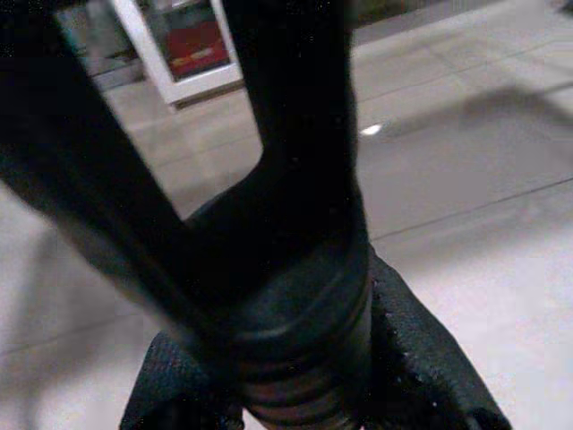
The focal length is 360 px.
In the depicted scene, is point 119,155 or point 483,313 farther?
point 483,313

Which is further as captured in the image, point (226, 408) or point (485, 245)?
point (485, 245)

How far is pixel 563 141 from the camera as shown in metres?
0.837

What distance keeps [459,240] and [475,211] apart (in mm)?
85

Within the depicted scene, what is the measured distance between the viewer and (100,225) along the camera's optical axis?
51 mm

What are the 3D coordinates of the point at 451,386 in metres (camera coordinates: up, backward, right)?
(-0.027, -0.055, 0.026)

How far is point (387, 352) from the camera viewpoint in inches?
2.41

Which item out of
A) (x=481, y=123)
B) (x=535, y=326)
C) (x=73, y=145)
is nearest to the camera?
(x=73, y=145)

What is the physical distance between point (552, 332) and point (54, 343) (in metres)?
1.042

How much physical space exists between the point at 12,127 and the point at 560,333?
786mm

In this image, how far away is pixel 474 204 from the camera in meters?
0.801

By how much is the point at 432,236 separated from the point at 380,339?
0.780m

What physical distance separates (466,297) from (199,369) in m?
0.733

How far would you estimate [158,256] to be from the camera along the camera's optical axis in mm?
57

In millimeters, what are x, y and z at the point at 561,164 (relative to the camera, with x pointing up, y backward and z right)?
(107, -806, 620)

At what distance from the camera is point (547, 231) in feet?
2.376

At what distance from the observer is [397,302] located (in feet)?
0.216

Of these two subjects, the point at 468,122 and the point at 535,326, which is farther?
the point at 468,122

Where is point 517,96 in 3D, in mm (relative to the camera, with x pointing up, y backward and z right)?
(307, -953, 616)

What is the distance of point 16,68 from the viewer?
0.137 ft

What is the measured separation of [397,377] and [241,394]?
0.026 metres

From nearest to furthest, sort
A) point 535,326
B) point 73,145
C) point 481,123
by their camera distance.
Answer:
1. point 73,145
2. point 535,326
3. point 481,123

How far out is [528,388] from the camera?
57.4cm
